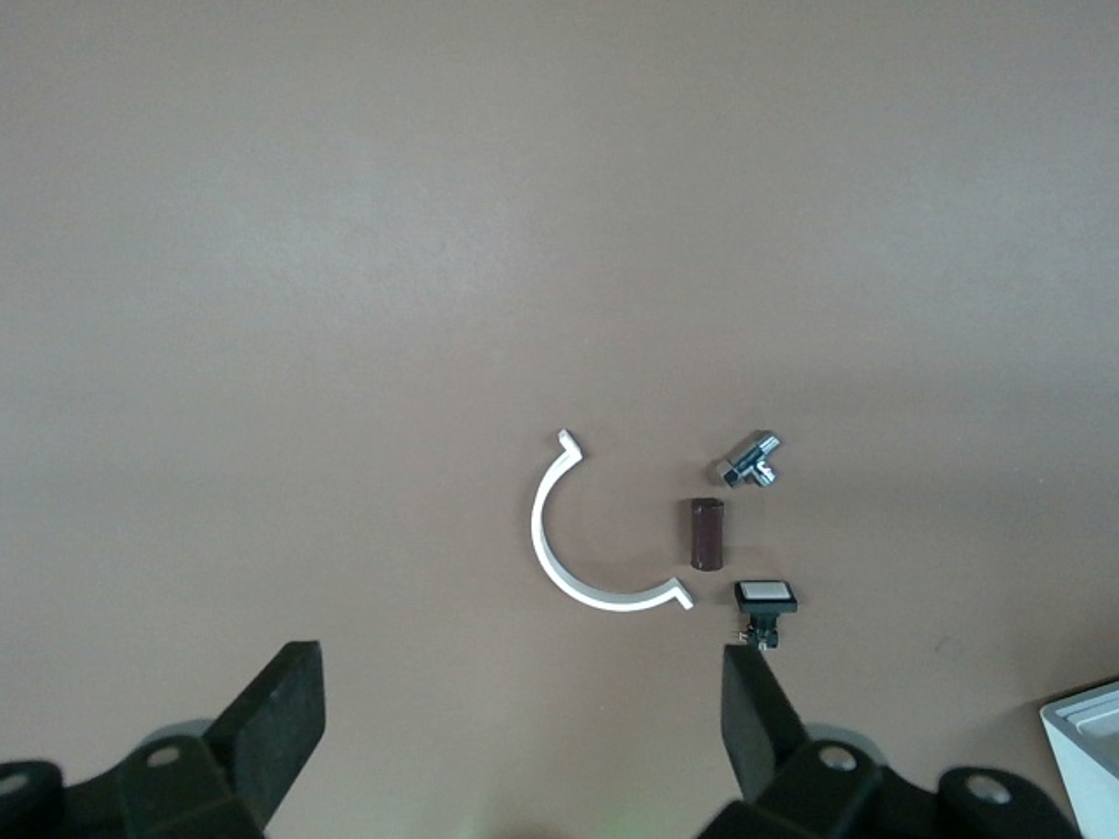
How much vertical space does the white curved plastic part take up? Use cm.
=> As it sits, the white curved plastic part is 2.4 centimetres tall.
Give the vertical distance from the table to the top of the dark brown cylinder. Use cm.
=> Measured up from the table, the highest point of the dark brown cylinder is at 2.6 centimetres.
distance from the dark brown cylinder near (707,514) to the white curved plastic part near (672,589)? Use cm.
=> The 3D distance between the dark brown cylinder near (707,514) and the white curved plastic part near (672,589) comes to 7.9 centimetres.
